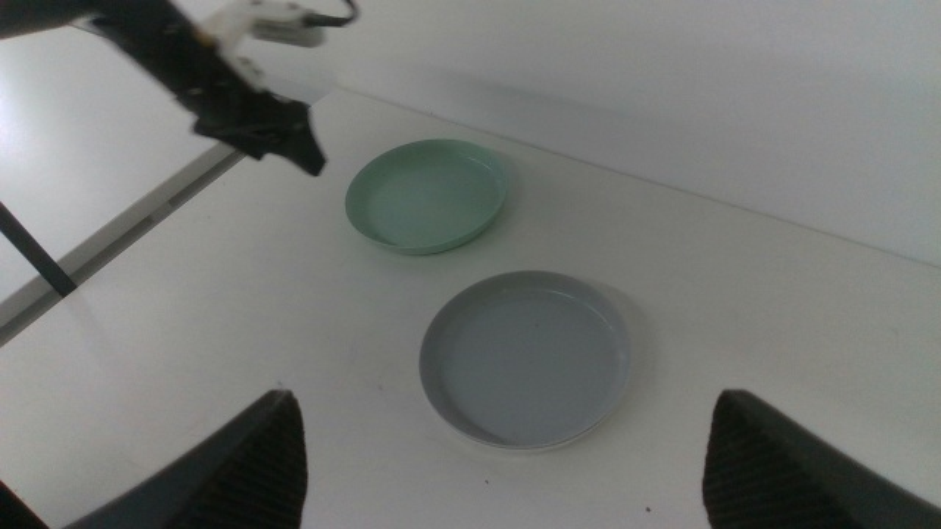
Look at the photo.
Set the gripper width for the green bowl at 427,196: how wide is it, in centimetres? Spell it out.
eighteen centimetres
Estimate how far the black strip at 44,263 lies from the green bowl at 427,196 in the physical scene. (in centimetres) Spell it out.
forty centimetres
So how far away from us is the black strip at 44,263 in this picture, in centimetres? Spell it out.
sixty-eight centimetres
